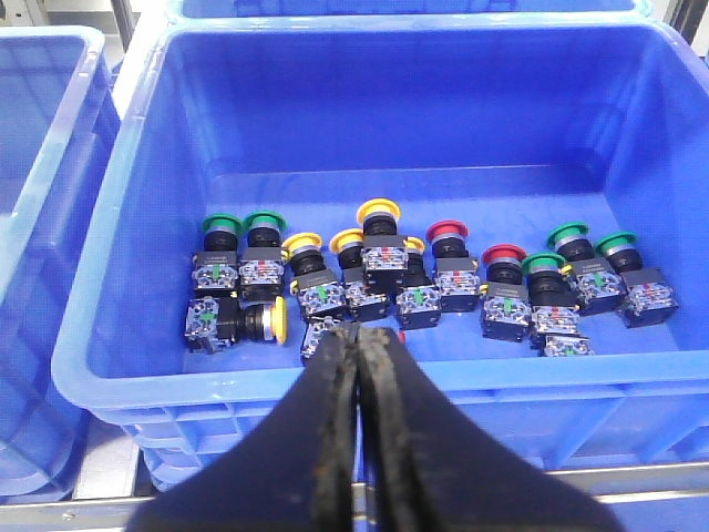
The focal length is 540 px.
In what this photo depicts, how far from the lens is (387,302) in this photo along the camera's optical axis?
0.45m

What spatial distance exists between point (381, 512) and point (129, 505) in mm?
339

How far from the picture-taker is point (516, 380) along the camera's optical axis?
0.26 meters

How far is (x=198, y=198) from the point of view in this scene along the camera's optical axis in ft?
1.64

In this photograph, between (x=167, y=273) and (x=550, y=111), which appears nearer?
(x=167, y=273)

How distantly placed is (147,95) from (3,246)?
0.469 ft

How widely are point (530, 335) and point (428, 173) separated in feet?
0.68

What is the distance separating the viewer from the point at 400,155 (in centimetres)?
55.4

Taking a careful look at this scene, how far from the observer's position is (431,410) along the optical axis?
7.8 centimetres

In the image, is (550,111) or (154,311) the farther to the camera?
(550,111)

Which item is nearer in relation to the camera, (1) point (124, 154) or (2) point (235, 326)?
(1) point (124, 154)

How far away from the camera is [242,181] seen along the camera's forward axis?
554 mm

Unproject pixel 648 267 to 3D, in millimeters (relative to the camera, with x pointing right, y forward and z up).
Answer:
(256, 478, -23)

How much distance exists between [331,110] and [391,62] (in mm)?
71

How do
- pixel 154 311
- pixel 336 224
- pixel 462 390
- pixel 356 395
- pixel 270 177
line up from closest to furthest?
pixel 356 395, pixel 462 390, pixel 154 311, pixel 336 224, pixel 270 177

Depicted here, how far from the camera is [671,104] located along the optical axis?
443 millimetres

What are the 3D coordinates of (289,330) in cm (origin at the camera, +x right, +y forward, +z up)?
(-5.4, 44.4, -7.3)

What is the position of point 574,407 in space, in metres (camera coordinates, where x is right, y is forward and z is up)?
(0.120, 0.300, -0.091)

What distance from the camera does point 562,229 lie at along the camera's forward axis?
0.49 meters

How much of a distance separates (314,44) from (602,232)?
0.32 meters

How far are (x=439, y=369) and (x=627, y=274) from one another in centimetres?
27.1

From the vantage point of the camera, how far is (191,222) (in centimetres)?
46.9

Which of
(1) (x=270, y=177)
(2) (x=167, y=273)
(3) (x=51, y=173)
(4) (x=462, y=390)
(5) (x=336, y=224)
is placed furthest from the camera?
(1) (x=270, y=177)
